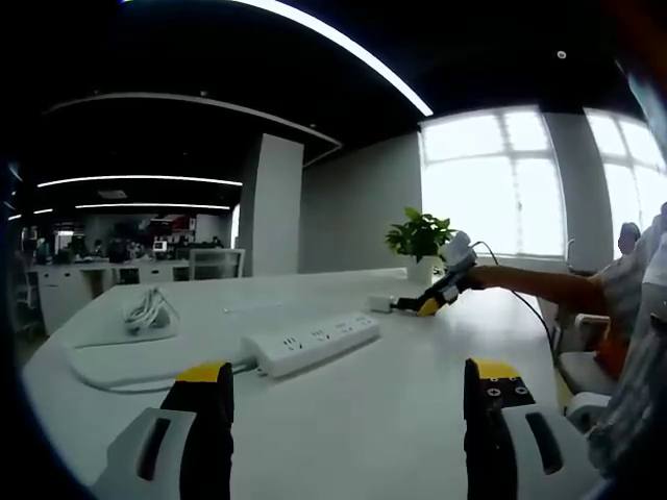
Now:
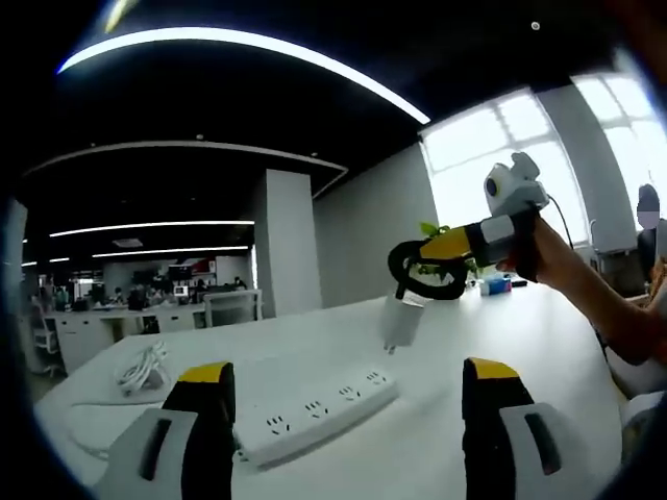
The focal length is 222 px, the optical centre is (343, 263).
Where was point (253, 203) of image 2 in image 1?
[245, 165]
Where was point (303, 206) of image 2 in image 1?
[293, 174]
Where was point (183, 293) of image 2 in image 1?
[162, 248]
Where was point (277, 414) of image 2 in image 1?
[290, 336]
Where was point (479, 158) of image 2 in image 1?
[473, 158]
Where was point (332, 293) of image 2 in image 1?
[309, 262]
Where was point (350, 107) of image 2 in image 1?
[357, 87]
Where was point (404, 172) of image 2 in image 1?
[398, 157]
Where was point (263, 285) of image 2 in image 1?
[245, 246]
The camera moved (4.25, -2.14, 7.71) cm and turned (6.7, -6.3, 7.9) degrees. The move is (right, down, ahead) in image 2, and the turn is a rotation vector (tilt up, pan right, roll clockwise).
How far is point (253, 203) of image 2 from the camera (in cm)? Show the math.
In image 1: (245, 165)
Lens distortion: too large to triangulate
Estimated depth ≈ 329.7 cm
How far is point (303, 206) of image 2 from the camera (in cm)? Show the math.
In image 1: (293, 174)
Lens distortion: too large to triangulate
Estimated depth ≈ 322.6 cm
